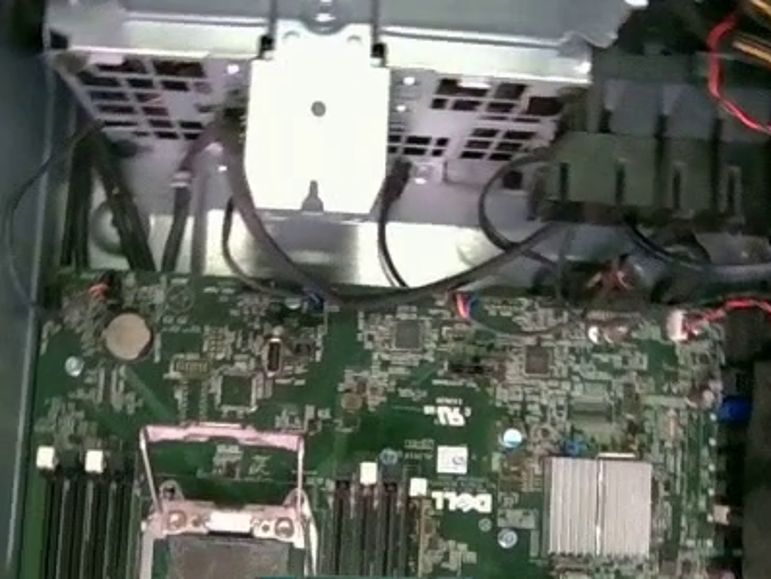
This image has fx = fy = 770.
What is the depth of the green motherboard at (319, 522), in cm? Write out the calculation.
Actual size ≈ 30.1 cm
Endpoints: (25, 518), (713, 529)
Size in pixels = √((713 − 25)² + (529 − 518)²) = 688 px
Depth = focal length × actual size ÷ size in pixels = 770 × 30.1 ÷ 688 = 33.7 cm
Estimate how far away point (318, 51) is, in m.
0.27
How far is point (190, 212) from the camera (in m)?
0.36
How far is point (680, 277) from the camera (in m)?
0.34
